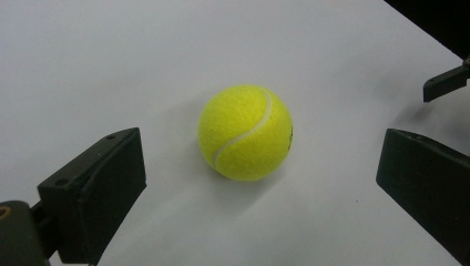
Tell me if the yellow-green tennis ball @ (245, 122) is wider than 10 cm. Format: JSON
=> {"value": false}
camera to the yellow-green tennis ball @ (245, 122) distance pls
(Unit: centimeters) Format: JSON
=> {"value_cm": 14.1}
